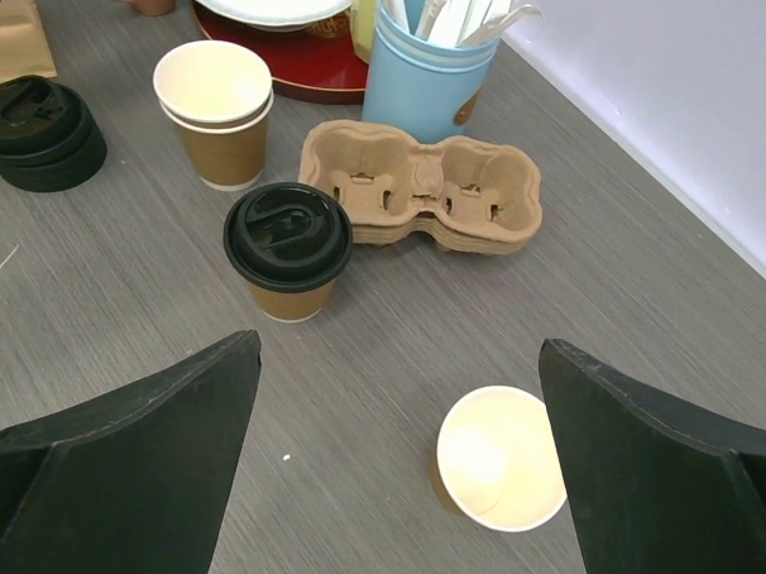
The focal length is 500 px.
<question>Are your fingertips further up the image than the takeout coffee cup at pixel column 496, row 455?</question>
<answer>yes</answer>
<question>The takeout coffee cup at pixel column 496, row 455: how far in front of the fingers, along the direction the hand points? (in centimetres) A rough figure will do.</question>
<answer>7</answer>
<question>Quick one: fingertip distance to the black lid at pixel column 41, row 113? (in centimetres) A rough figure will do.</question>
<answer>43</answer>
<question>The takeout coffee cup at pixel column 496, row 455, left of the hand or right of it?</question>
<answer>right</answer>
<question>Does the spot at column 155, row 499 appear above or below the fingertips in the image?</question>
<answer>below</answer>
